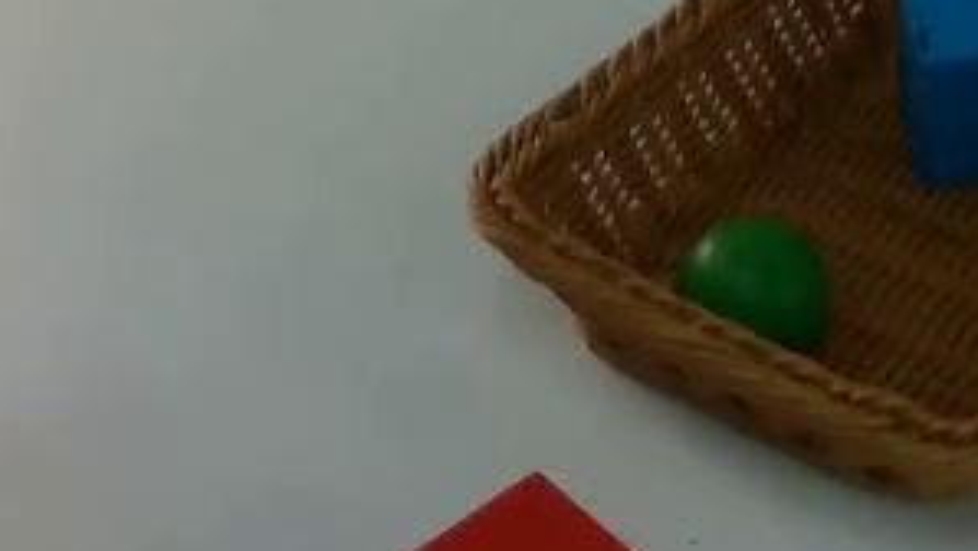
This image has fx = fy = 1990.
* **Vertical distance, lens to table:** 43cm
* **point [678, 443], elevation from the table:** 0cm
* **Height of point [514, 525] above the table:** 5cm
